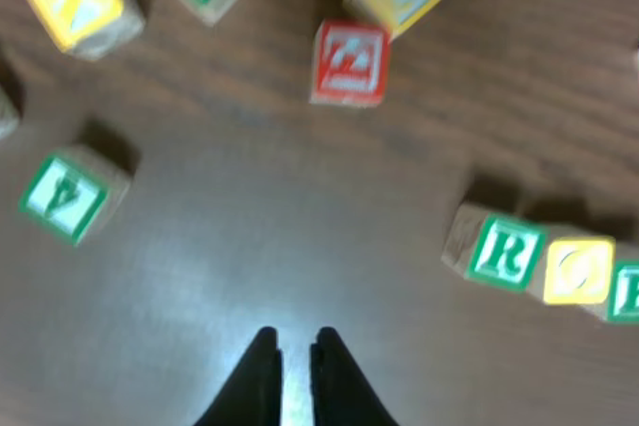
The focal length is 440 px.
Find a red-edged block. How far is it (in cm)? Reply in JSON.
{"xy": [351, 45], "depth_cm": 18.1}
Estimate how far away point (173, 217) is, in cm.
22.0
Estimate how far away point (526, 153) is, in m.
0.221
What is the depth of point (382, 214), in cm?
22.4
